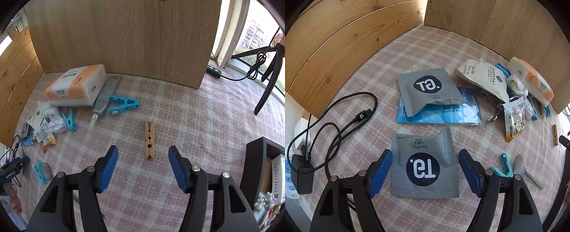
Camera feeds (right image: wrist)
The blue packet at (x=445, y=114) to pixel (x=443, y=136), how far? Answer in mm.
Answer:
27
Tell me the distance from the viewpoint to pixel (x=376, y=103). Answer in mm.
Answer:
138
How far are the grey striped sachet at (x=424, y=164) and pixel (x=433, y=118) from each other? Answer in mm.
Answer:
55
Tell me the distance from the viewpoint to the blue packet at (x=445, y=114). Answer in mm.
Answer:
132
Tell me the distance from the camera to pixel (x=510, y=148). Answer in mm.
Answer:
126
